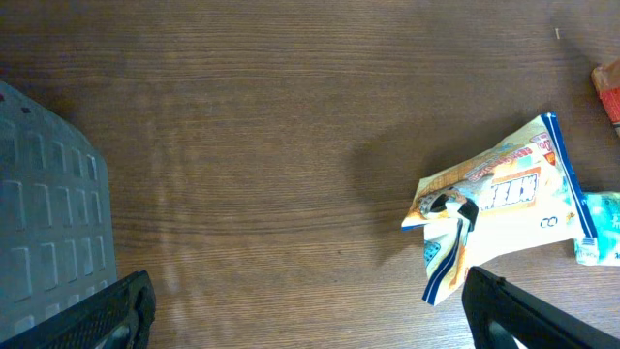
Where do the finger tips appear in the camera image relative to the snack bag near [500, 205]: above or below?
below
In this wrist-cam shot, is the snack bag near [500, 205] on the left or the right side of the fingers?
right
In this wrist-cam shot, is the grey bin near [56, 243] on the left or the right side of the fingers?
left
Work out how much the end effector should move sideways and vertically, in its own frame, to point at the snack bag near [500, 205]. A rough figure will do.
7 inches right, then 3 inches down
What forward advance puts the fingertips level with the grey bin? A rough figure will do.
about 4 inches
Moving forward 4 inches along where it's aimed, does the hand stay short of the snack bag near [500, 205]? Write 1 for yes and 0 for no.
1
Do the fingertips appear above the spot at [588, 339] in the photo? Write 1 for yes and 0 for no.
1
